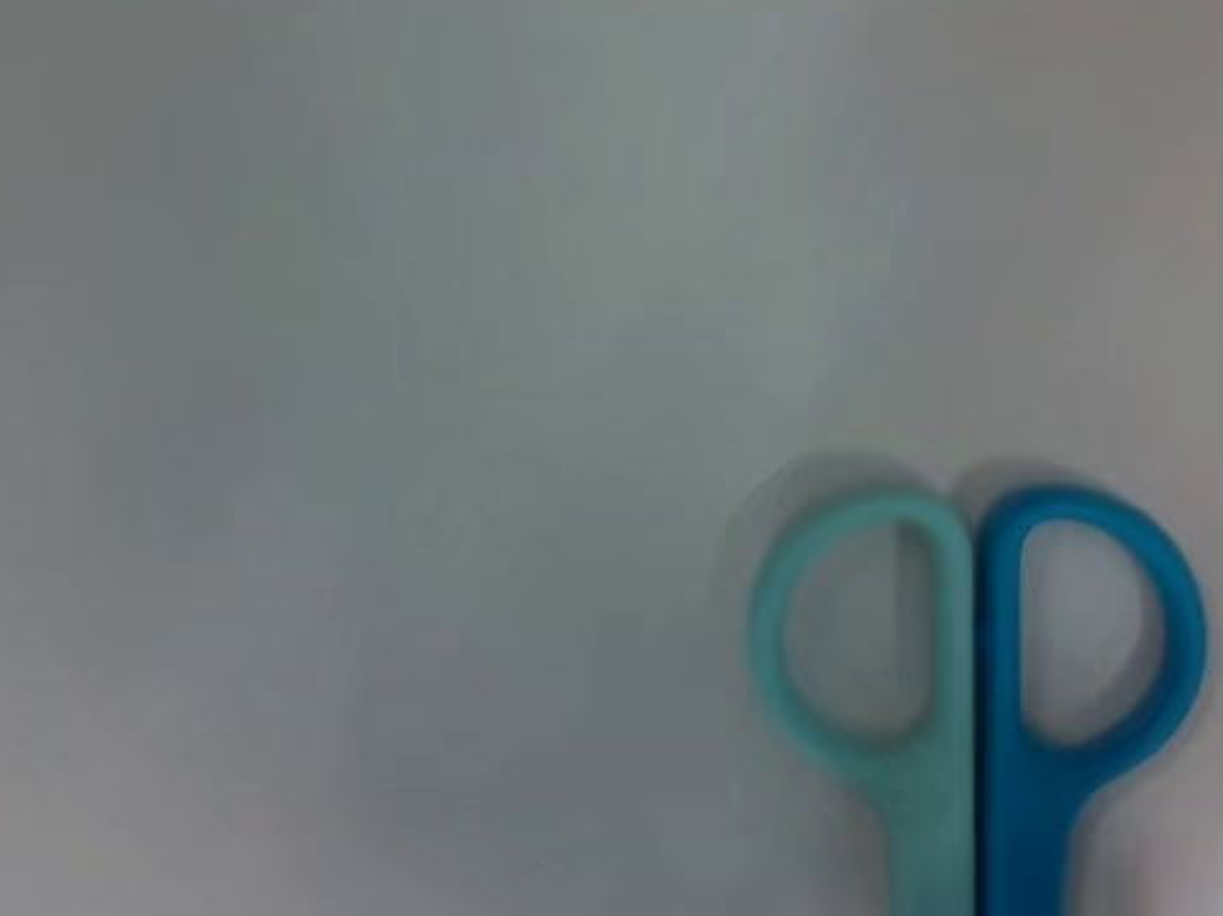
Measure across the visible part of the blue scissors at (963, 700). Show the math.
Physical size ~ 5.0 cm
Opposite edges: (765, 700), (1193, 700)
Size in pixels = 1193 - 765 = 428 px
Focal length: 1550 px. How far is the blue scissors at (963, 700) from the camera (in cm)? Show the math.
Depth = focal length * physical size / size in pixels = 1550 * 5.0 / 428 = 18.1 cm
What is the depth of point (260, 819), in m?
0.190
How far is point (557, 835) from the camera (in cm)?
18.8
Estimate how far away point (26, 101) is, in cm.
19.4
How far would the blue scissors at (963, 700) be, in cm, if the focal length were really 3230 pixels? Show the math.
Depth = focal length * physical size / size in pixels = 3230 * 5.0 / 428 = 37.7 cm
